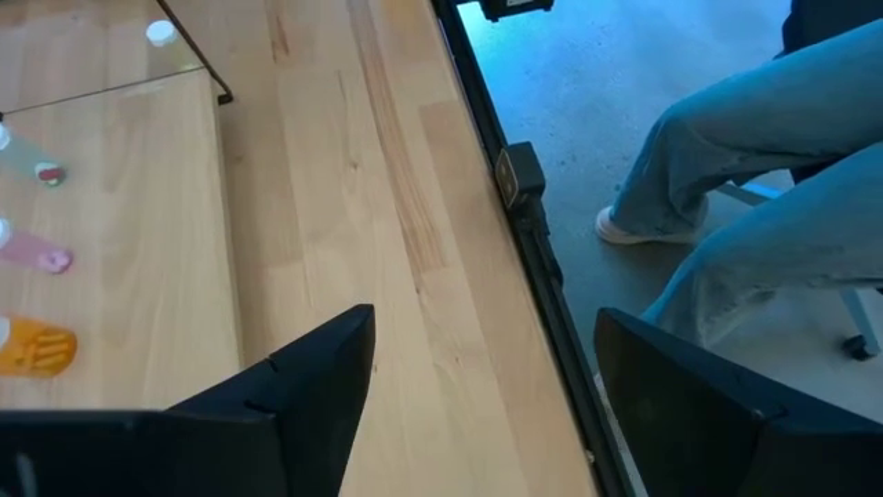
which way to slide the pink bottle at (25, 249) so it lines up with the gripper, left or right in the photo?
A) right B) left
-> A)
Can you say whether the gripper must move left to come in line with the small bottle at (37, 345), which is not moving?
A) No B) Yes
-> B)
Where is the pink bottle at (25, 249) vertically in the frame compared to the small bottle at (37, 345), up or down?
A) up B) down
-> A)
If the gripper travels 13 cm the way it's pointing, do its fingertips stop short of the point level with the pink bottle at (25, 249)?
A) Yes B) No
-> A)
